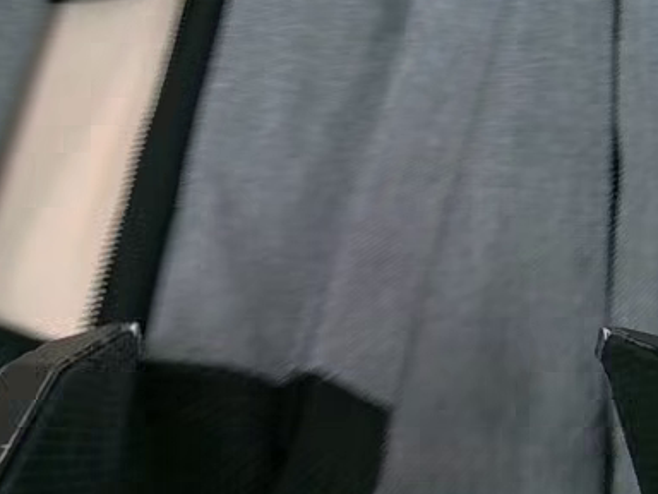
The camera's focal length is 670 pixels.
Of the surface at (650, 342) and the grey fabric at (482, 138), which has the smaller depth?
the surface at (650, 342)
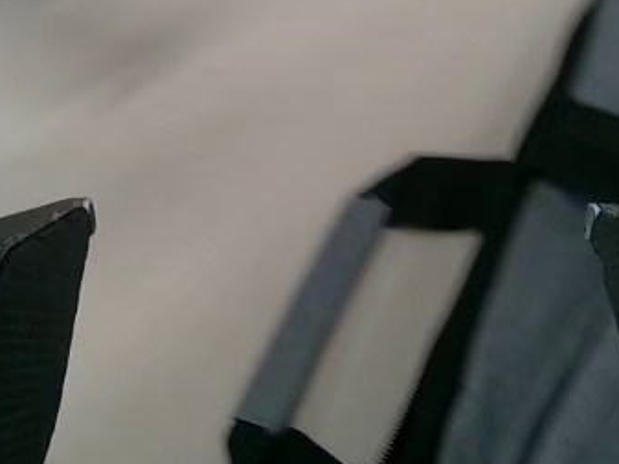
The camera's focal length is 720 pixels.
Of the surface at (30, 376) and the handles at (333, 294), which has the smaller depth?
the surface at (30, 376)
